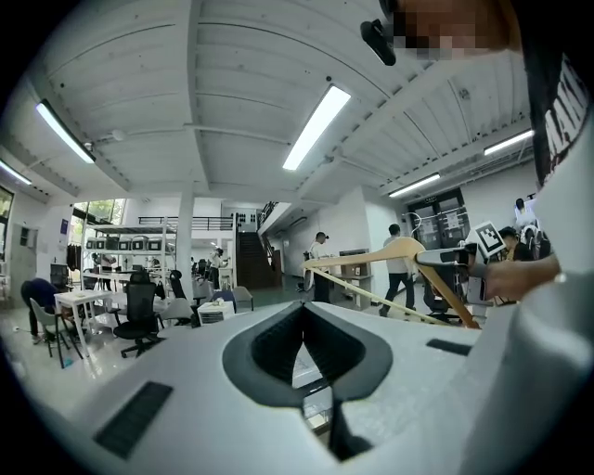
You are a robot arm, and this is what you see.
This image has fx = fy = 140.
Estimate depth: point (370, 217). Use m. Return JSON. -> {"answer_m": 3.1}
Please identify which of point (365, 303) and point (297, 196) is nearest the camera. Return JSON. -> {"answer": "point (365, 303)"}
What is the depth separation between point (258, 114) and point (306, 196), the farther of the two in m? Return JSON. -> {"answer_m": 2.2}
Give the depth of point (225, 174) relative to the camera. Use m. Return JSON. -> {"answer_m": 2.4}
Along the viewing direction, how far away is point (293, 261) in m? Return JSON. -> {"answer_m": 6.0}
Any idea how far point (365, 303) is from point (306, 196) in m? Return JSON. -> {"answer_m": 2.9}
